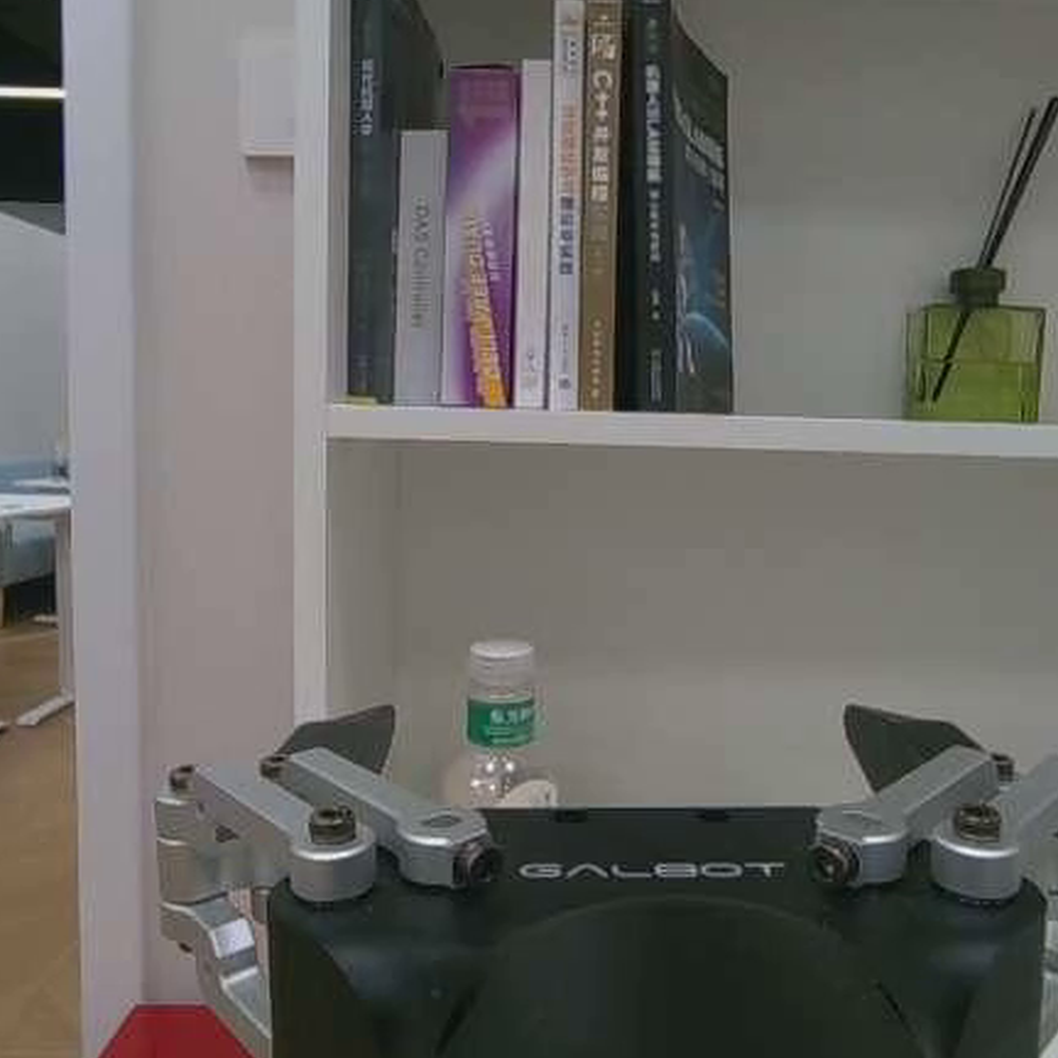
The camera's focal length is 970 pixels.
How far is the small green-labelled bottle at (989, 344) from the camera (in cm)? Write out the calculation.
Physical size ≈ 9.9 cm
Edge pixels: (906, 342), (1041, 346)
Size in pixels = √((1041 − 906)² + (346 − 342)²) = 135 px
Depth = focal length × physical size ÷ size in pixels = 970 × 9.9 ÷ 135 = 71.1 cm
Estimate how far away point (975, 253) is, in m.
0.76
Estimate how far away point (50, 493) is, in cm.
441.1
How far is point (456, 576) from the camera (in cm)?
77.5
